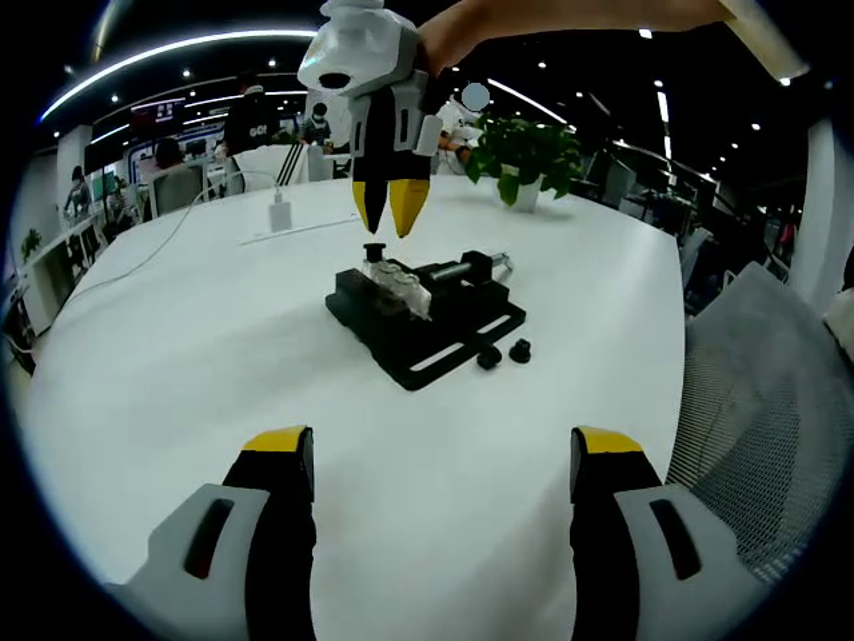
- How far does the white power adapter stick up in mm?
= 52
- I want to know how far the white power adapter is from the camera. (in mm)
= 402
